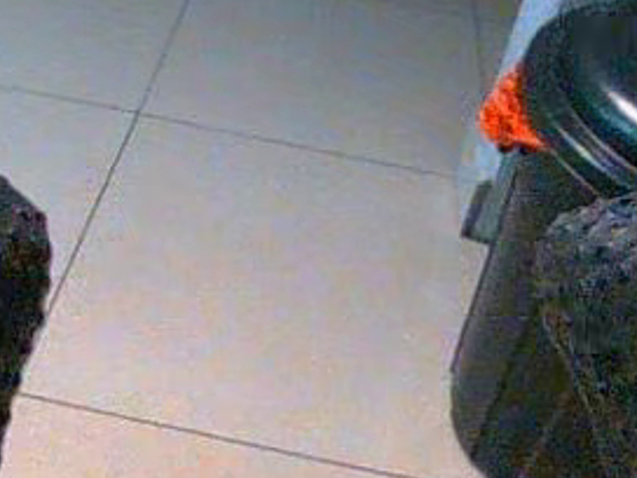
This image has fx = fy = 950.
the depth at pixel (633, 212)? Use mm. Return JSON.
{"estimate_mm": 96}
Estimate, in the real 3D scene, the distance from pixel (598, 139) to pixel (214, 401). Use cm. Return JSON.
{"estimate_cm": 46.5}
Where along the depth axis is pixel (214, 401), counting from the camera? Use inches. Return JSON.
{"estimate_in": 37.9}
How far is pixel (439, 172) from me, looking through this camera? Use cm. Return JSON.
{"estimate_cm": 126.5}
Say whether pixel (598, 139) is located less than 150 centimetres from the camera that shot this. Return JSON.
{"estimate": true}
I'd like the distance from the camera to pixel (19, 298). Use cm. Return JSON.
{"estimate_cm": 8.9}
